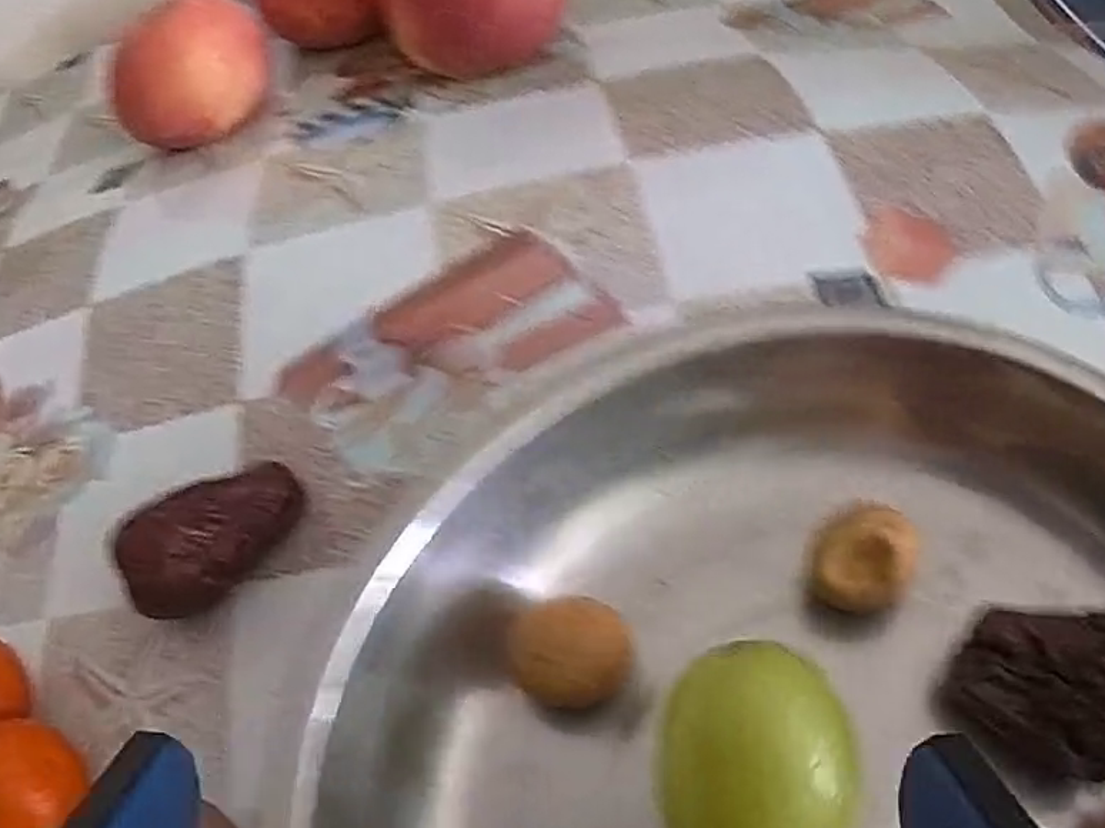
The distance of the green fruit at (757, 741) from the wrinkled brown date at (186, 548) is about 5.6 in.
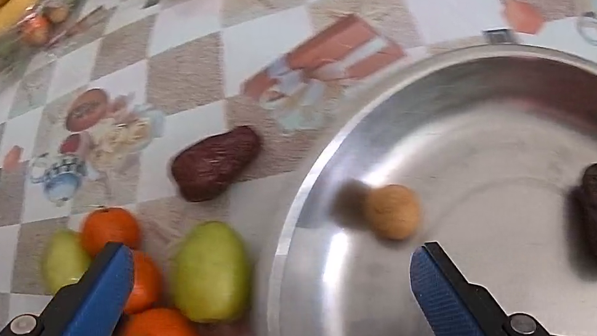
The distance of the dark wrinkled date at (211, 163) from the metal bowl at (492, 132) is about 6.0 in.
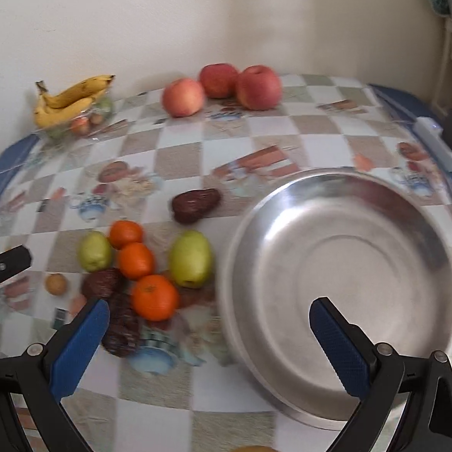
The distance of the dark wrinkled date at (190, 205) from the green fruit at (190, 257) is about 2.5 in.
